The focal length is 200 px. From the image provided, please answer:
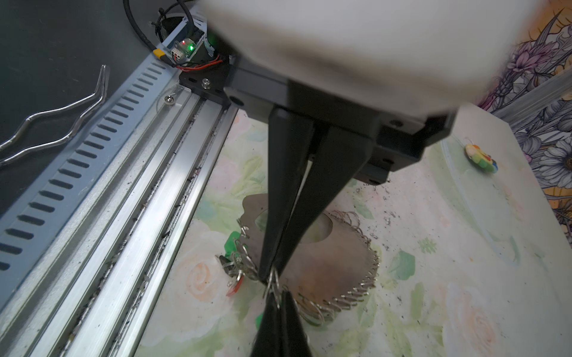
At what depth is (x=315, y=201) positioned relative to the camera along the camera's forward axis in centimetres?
9.1

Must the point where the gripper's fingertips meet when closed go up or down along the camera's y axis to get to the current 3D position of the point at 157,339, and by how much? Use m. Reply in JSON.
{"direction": "down", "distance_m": 0.060}

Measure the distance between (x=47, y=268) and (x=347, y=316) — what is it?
0.266 m

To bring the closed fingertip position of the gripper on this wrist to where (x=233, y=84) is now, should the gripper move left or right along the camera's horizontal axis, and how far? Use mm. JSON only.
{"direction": "left", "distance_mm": 19}

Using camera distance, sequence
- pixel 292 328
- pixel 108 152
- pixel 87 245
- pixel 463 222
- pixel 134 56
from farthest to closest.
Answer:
pixel 463 222 → pixel 134 56 → pixel 108 152 → pixel 87 245 → pixel 292 328

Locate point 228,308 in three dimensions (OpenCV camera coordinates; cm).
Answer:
(-4.6, 10.0, 18.0)

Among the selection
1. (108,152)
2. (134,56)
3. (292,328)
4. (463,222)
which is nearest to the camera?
(292,328)

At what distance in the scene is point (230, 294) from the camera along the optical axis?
0.605ft

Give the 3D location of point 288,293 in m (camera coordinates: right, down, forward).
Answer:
(0.004, 0.041, 0.085)

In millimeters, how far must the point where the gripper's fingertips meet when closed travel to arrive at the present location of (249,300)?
107

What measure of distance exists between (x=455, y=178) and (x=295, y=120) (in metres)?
0.439

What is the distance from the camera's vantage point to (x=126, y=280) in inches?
6.59

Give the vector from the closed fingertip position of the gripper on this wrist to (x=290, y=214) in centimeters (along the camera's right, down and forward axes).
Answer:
(0.6, -3.9, 0.2)

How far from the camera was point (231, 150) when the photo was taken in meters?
0.248

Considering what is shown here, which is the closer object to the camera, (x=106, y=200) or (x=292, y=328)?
(x=292, y=328)

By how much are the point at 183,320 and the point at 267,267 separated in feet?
0.388

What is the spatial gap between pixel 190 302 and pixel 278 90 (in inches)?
6.91

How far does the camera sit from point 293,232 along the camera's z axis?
3.81 inches

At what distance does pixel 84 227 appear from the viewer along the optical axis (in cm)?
17.2

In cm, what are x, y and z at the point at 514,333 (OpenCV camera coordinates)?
(32.2, 18.4, 27.2)

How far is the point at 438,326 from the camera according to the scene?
0.785 feet

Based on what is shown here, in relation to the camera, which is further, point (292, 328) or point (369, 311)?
point (369, 311)

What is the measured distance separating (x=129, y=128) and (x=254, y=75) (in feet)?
0.669

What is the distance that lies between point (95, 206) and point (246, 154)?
0.504ft

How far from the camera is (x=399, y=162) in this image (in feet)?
0.351

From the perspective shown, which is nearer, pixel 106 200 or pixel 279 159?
pixel 279 159

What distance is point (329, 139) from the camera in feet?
0.272
